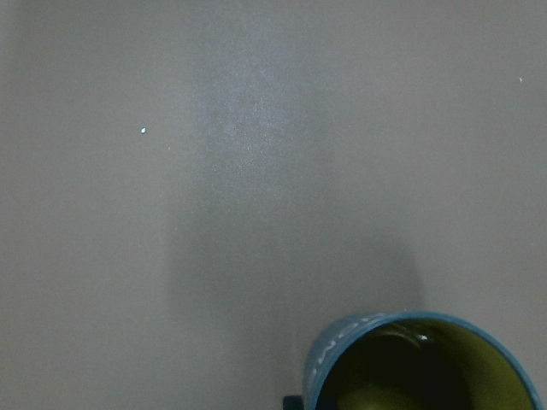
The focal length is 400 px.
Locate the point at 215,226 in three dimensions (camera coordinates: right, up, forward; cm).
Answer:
(-3.8, -1.5, 25.4)

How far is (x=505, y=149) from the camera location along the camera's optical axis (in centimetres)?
27.3

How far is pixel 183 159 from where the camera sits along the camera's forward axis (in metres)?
0.266

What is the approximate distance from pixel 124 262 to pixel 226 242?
0.212 ft

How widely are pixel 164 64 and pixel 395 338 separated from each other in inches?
9.44

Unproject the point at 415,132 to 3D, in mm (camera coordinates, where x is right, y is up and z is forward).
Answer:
(98, 49, 275)

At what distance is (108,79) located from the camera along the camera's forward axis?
0.917ft

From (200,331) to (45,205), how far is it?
12.9 centimetres

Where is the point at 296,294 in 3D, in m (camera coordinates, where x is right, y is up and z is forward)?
(0.013, -0.056, 0.244)

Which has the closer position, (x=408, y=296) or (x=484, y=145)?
(x=408, y=296)

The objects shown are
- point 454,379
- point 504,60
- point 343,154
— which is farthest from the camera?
point 504,60

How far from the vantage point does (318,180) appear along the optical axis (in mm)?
264

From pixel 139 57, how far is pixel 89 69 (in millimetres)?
36

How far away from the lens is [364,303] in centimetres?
24.4

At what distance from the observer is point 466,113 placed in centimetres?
28.0

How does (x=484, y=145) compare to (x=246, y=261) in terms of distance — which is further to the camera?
(x=484, y=145)

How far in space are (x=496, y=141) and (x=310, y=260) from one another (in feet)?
0.511

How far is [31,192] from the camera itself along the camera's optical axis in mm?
257

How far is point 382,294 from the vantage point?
9.67 inches

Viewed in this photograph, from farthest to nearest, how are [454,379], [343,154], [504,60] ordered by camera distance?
[504,60]
[343,154]
[454,379]

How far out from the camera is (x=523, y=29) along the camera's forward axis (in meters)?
0.299

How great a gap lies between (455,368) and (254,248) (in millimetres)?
133
